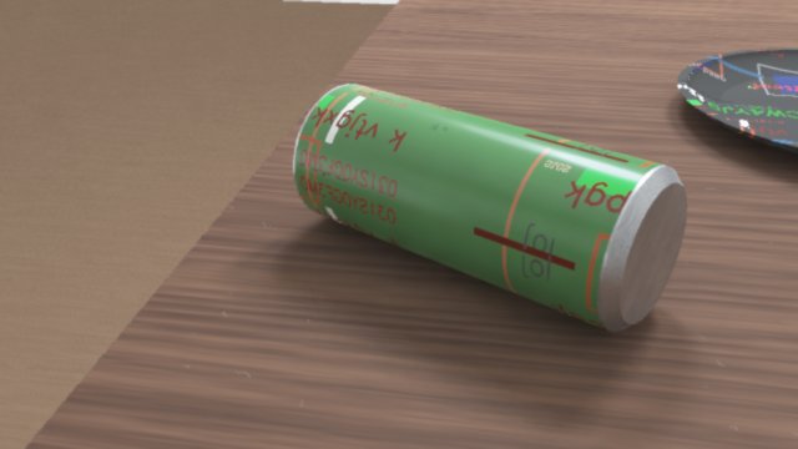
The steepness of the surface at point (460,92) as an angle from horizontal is 0 degrees.
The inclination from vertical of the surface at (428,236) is 13 degrees.
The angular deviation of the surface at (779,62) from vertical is 63 degrees.
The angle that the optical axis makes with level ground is 28 degrees.
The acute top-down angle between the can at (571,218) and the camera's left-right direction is 40 degrees.
